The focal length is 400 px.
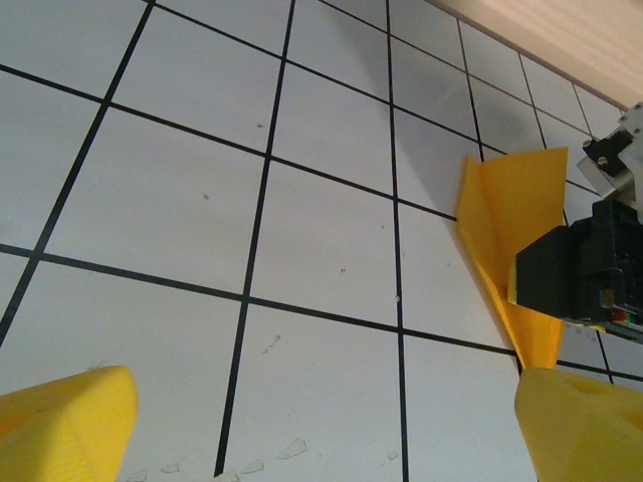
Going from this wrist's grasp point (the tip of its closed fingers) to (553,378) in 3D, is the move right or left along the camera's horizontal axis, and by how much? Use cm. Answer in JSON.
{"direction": "right", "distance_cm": 4.8}

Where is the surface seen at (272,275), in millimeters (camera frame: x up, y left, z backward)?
(-18, 27, -227)

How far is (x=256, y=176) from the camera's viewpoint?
9.92 inches

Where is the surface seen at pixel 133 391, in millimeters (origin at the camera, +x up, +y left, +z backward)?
(-35, 44, -93)

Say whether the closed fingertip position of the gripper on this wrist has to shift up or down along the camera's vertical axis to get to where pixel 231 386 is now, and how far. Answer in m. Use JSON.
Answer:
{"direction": "down", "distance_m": 0.035}

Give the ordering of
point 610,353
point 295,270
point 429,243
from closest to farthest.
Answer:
point 295,270 → point 429,243 → point 610,353

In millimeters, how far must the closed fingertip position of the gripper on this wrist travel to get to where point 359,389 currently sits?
136

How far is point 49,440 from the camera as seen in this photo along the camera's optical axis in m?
0.066

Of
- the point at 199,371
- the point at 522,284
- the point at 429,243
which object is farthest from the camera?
the point at 429,243

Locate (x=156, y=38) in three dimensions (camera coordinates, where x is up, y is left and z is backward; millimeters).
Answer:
(138, 110, -266)

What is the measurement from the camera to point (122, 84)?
0.784 ft

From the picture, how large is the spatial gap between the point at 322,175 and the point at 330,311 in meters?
0.097

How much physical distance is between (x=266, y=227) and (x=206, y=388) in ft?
0.315

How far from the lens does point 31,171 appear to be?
0.196m

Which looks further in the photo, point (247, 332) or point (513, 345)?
point (513, 345)

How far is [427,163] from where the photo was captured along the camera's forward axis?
33.0 cm

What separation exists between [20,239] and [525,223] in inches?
12.82

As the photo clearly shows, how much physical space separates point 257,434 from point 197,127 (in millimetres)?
181

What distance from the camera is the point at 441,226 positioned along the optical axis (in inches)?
12.00

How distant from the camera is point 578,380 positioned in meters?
0.083

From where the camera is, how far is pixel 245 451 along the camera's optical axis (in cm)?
18.3

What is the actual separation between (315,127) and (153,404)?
209mm

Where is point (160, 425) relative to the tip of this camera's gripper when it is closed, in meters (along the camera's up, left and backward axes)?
(-0.046, 0.072, -0.080)

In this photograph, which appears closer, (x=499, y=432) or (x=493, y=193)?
(x=499, y=432)

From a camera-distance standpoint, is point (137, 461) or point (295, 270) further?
point (295, 270)

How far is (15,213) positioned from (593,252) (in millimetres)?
301

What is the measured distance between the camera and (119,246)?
0.198 metres
